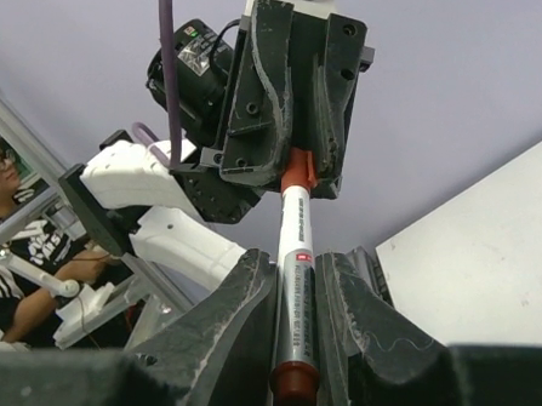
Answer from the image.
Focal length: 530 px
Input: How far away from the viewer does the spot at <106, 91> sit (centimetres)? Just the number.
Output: 76.0
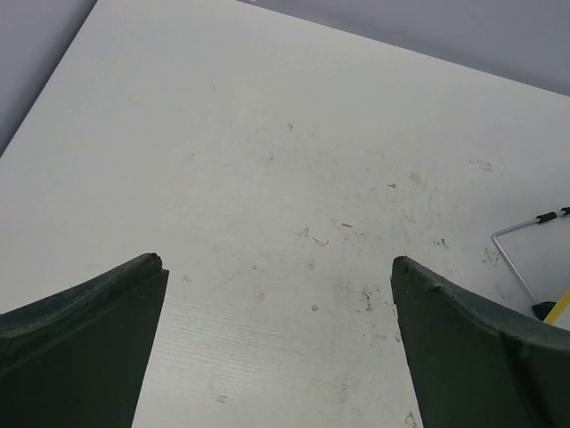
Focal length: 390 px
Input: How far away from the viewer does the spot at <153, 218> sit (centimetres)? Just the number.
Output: 42.1
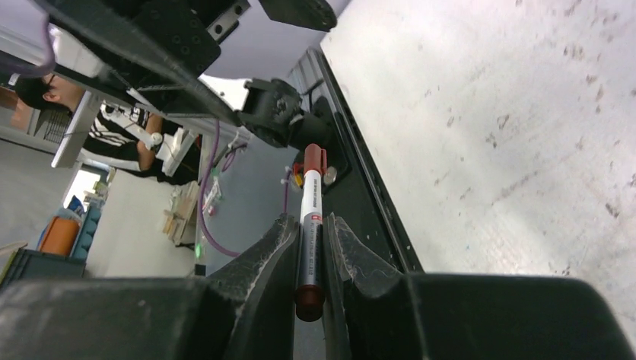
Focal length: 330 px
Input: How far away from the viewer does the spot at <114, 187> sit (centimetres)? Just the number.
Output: 264.3
